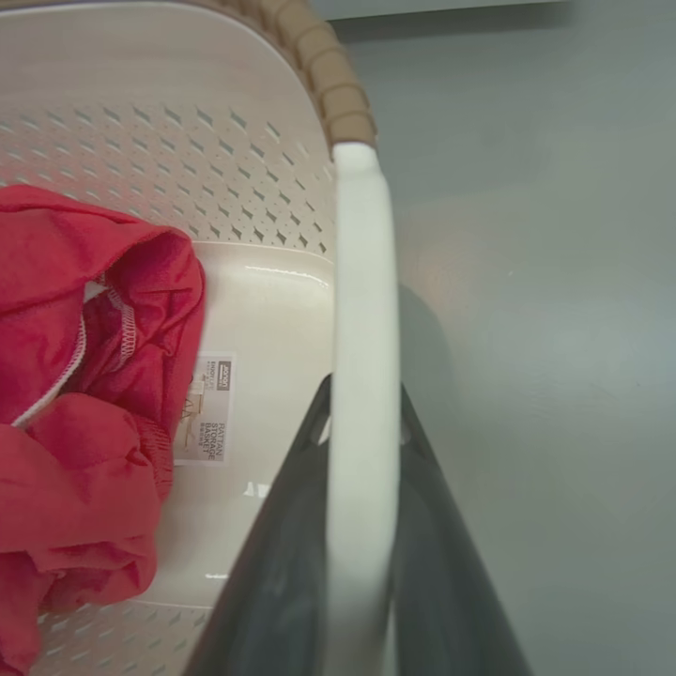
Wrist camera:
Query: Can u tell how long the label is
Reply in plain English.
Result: Roughly 5.2 centimetres.
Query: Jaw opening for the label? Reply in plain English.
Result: About 2.2 centimetres.
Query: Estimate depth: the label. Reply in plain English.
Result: It's about 21.5 centimetres away.
